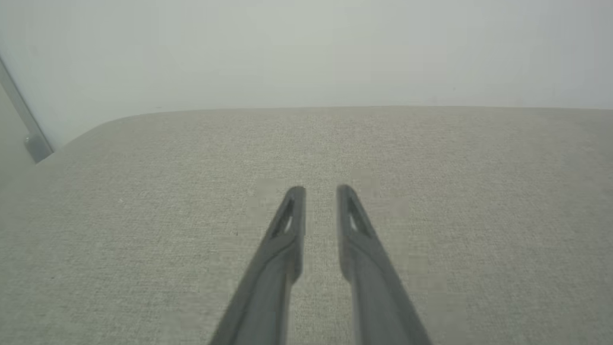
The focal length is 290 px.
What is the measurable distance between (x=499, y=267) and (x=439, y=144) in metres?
0.172

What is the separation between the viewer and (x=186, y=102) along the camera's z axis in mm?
705

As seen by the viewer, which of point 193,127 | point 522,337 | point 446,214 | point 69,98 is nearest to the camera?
point 522,337

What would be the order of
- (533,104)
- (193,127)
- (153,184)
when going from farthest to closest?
(533,104) → (193,127) → (153,184)

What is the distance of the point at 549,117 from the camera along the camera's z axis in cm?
38.7

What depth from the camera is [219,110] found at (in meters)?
0.496

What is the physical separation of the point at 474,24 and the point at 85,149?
0.709 meters

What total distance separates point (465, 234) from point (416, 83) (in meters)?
0.492

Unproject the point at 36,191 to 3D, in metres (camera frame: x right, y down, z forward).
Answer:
(-0.298, 0.021, 0.332)

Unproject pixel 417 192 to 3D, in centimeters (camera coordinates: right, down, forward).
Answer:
(10.6, 1.9, 26.5)

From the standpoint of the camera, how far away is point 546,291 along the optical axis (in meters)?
0.180

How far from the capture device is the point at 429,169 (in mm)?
292

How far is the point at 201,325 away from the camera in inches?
7.39

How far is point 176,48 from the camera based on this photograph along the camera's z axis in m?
0.637

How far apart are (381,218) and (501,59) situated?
56.8 centimetres

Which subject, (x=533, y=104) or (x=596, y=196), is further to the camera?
(x=533, y=104)

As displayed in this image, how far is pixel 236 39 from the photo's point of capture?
614mm

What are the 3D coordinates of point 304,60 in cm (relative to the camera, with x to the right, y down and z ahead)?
(-0.3, -24.1, 62.4)

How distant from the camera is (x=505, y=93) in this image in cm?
62.2

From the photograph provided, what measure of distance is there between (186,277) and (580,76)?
2.782 ft

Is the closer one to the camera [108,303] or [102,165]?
[108,303]

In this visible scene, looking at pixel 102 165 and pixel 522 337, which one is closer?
pixel 522 337

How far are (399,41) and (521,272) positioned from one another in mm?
524
